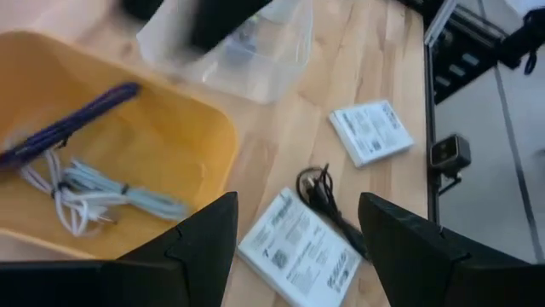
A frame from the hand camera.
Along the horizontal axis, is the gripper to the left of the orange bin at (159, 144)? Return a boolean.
False
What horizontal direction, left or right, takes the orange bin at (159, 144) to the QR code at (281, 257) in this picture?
Right
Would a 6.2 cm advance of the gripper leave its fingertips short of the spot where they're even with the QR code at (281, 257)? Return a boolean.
True
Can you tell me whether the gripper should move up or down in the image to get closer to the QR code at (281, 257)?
Down
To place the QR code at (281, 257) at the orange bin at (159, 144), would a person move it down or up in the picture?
Up
